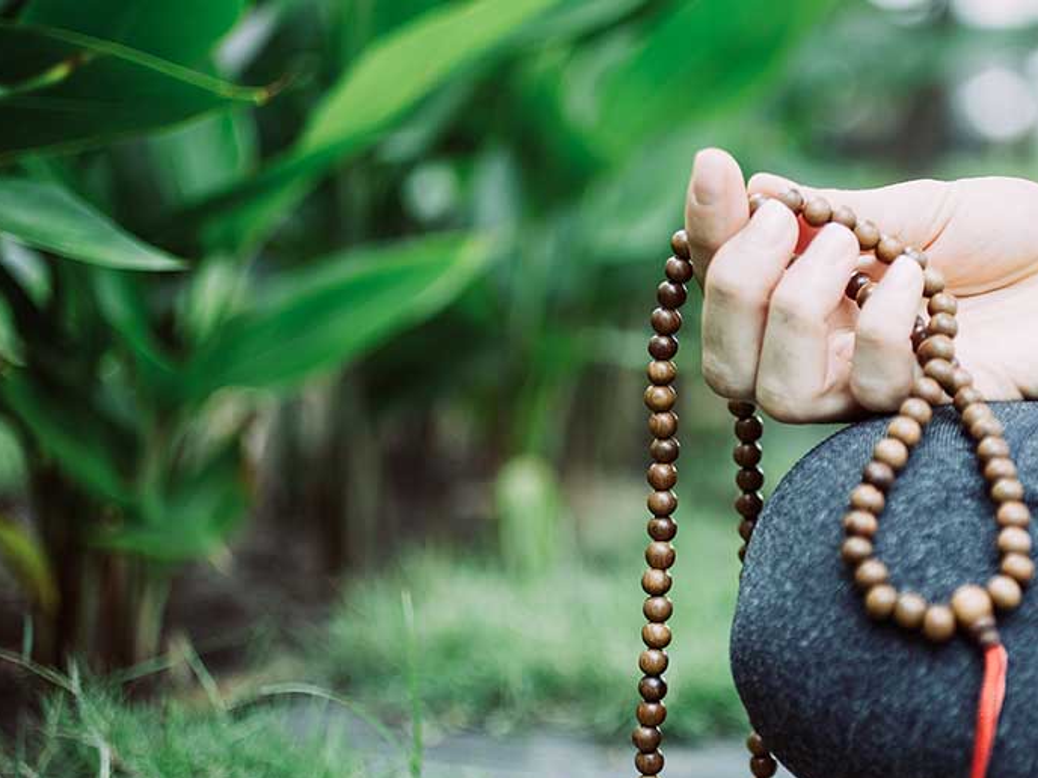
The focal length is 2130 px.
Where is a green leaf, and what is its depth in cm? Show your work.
Pixel: (337, 312)
Edge pixels: (183, 382), (491, 243)
Apparent size = √((491 - 183)² + (382 - 243)²) = 338 px
Physical size ≈ 17.5 cm
Distance = focal length · physical size / apparent size = 2130 · 17.5 / 338 = 110.3 cm
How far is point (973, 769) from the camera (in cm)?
61.3
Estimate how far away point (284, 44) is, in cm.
126.8
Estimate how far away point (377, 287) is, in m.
1.115
